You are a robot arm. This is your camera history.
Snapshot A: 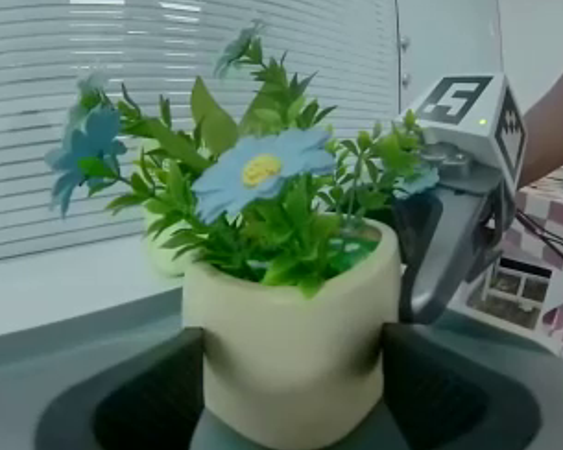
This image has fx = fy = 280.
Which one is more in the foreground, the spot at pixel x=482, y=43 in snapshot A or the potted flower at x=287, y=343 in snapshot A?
The potted flower at x=287, y=343 in snapshot A
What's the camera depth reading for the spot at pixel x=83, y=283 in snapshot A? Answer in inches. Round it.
About 12 inches
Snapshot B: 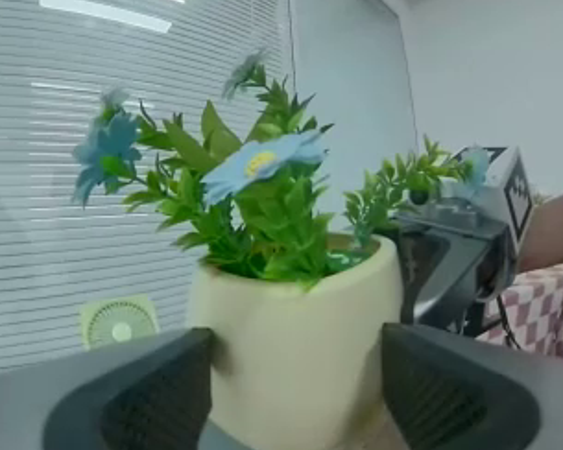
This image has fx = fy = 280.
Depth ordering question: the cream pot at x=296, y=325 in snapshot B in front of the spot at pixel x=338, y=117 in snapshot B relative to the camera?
Yes
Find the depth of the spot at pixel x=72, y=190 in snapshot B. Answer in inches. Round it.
About 17 inches
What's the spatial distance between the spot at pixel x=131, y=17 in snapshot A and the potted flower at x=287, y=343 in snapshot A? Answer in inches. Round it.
About 17 inches
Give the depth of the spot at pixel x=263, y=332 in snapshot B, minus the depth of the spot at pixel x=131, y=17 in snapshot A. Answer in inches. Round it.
-8 inches
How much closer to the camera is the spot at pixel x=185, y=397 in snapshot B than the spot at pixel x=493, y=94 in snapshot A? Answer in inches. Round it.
3 inches
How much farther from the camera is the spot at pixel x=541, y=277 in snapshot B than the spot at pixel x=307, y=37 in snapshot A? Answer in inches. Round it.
8 inches
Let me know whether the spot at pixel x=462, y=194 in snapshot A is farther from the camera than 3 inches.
Yes
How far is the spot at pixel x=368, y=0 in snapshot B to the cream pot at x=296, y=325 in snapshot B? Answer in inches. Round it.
About 58 inches
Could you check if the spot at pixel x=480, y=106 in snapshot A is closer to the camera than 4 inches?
No
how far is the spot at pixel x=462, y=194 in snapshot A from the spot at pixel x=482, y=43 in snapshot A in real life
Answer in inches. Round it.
About 42 inches
